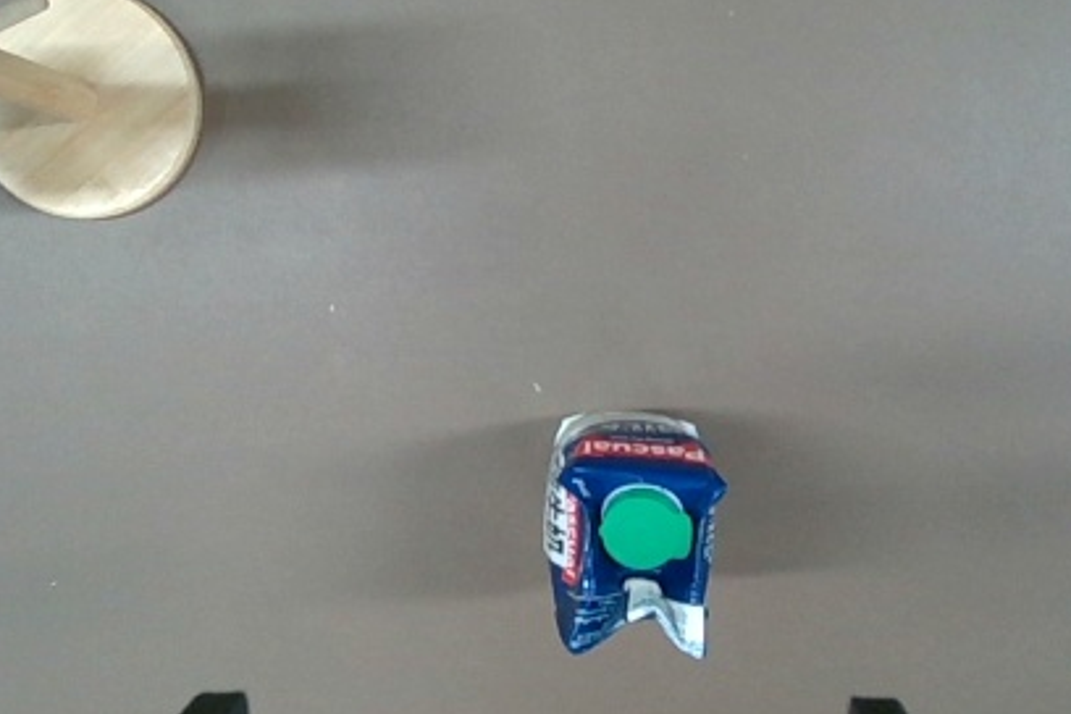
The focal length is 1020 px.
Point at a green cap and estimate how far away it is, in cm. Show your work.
Location: (647, 526)
Edges: (602, 528), (691, 528)
Span in pixels = 691 - 602 = 89 px
Physical span: about 3.5 cm
Distance = focal length * physical span / span in pixels = 1020 * 3.5 / 89 = 40.1 cm
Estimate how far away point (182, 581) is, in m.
0.589
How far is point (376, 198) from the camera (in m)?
0.569
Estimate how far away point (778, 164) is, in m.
0.572
